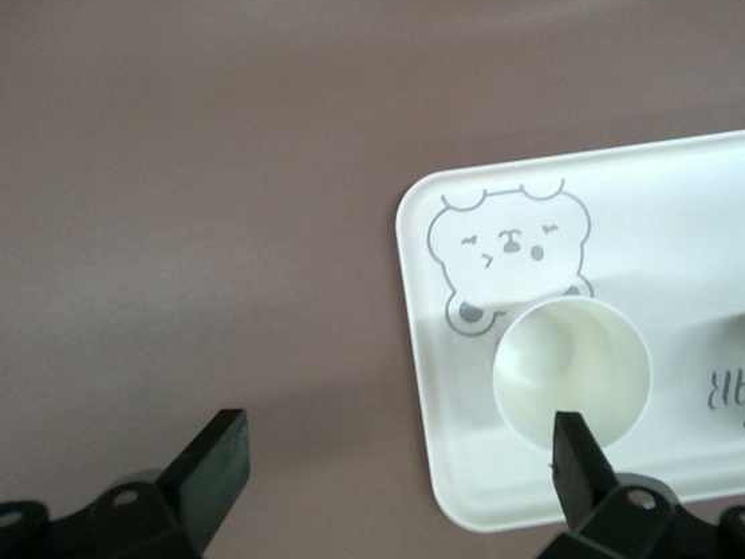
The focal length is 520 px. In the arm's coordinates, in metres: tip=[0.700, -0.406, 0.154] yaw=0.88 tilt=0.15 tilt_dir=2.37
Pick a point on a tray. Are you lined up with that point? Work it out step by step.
Tray: at (631, 204)
Going straight down, the gripper lands at: (414, 359)
Offset right in the picture ~ 0.140 m
Offset up in the picture ~ 0.093 m
Picture right, in the arm's axes = (cos(yaw), sin(yaw)) = (cos(0.88), sin(0.88)) = (0.637, 0.771)
Picture up, in the arm's axes = (-sin(yaw), cos(yaw)) = (-0.771, 0.637)
Move = offset right * picture right + offset up * picture up = 0.140 * (0.637, 0.771) + 0.093 * (-0.771, 0.637) = (0.017, 0.167) m
Goal = tip + move = (0.700, -0.406) + (0.017, 0.167) = (0.717, -0.239) m
Length of the move = sqrt(0.017**2 + 0.167**2) = 0.168 m
Lined up (within 0.02 m)? 0.168 >= 0.02, so no
